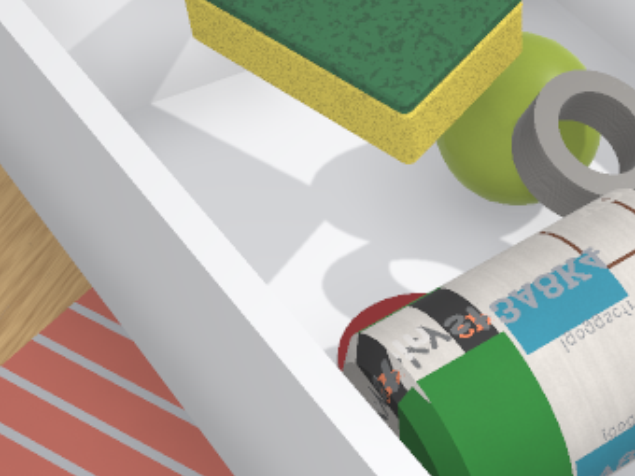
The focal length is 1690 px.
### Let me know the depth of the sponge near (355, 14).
Approximately 562mm

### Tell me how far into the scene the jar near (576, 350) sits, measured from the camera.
Approximately 456mm

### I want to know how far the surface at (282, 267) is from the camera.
Approximately 598mm

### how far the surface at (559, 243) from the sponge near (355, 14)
Approximately 127mm

